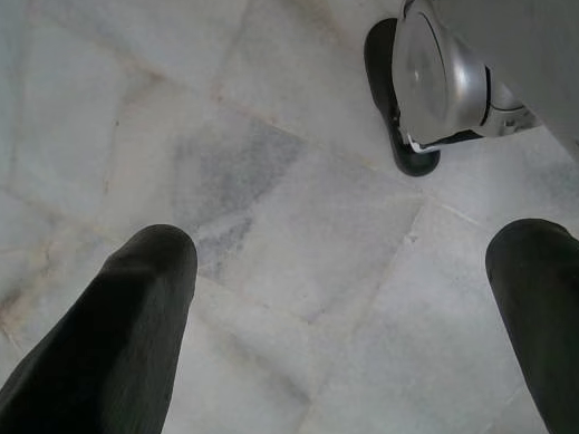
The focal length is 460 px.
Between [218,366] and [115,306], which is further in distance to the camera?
[218,366]

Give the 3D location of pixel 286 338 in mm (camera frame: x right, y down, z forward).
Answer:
(-4, 174, 649)

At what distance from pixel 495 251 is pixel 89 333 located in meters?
0.082

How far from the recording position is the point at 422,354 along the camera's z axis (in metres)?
0.623

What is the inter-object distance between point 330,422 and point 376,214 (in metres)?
0.324

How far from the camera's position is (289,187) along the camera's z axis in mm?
598

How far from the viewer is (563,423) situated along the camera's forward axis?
74 millimetres

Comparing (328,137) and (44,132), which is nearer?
(328,137)

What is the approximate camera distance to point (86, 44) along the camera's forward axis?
23.43 inches

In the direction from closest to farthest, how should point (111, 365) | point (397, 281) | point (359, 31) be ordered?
point (111, 365), point (359, 31), point (397, 281)

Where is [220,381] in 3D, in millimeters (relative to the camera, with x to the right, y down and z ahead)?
(-103, 246, 683)

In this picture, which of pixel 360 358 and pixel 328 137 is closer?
pixel 328 137

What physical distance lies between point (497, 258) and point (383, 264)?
20.21 inches

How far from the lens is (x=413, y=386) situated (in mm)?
636

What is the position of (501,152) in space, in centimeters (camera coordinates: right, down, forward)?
(26.1, -8.0, 54.6)

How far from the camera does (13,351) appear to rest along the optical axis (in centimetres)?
73.7

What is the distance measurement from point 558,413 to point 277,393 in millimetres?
642

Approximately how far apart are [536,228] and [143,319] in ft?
0.256

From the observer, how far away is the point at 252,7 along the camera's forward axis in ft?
1.812

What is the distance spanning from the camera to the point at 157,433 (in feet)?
0.268

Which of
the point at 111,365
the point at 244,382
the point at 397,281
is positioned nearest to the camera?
the point at 111,365

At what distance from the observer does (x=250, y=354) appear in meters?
0.664

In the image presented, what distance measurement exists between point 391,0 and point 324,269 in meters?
0.343
